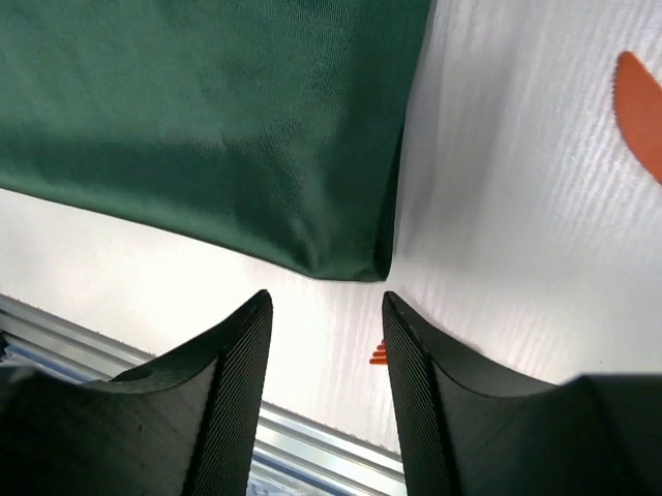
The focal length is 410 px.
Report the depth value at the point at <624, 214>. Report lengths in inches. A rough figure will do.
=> It's about 5 inches away.
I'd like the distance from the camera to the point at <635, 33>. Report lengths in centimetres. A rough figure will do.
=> Somewhere near 10 centimetres.
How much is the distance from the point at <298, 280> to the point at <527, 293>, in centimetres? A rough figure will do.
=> Around 10 centimetres.
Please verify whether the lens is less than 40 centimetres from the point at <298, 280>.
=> yes
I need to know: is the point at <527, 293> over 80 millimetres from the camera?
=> yes
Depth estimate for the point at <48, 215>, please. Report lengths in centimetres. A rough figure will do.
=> It's about 25 centimetres away.
